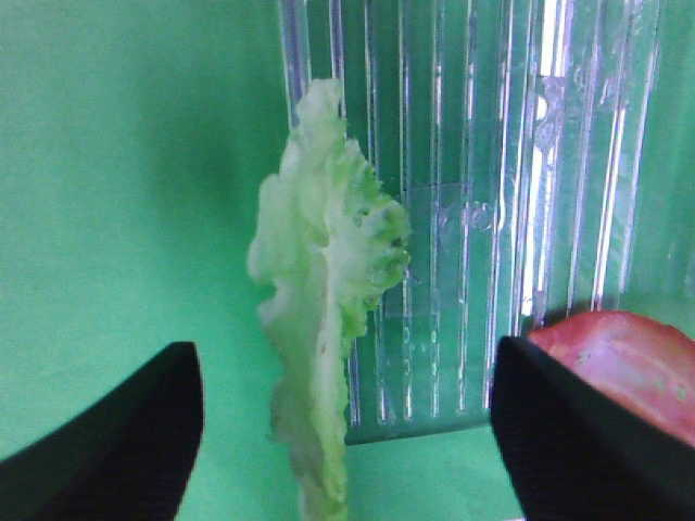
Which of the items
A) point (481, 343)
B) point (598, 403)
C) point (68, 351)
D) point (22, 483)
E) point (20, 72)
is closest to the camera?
point (22, 483)

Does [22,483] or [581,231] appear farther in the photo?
[581,231]

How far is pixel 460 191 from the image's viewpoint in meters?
0.19

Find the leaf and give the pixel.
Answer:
[327,315]

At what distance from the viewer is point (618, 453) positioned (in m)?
0.07

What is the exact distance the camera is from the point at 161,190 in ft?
0.58

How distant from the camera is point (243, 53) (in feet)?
0.55

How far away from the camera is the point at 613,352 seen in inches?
8.39

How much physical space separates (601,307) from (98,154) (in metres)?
0.20

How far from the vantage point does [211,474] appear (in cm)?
21.8

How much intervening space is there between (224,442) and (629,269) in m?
0.17

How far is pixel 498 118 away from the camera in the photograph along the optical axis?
0.610 feet

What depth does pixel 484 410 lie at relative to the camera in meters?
0.23

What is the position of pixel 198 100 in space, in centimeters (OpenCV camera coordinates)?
(-4.7, -4.3, 17.1)

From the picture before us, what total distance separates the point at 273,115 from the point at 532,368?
0.11 m

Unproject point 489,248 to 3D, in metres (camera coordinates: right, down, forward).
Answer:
(0.054, 0.004, 0.201)

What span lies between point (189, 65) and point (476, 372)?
0.16 m

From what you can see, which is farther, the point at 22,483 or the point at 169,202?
the point at 169,202
